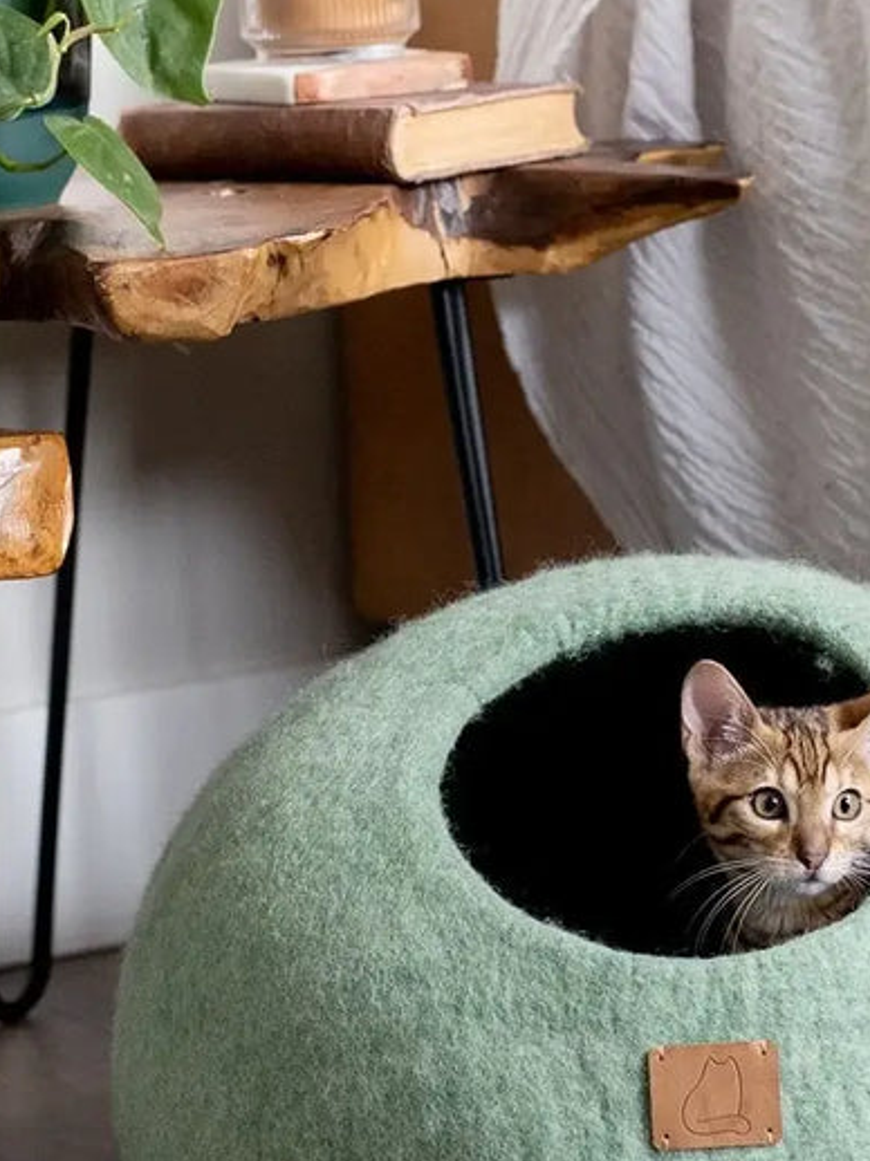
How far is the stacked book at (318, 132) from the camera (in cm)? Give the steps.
Edges: (121, 135), (578, 102)
True size ≈ 21.1 cm
Size in pixels = √((578 - 121)² + (135 - 102)²) = 458 px
Focal length ≈ 6160 px
Depth = focal length × true size / size in pixels = 6160 × 21.1 / 458 = 283.8 cm
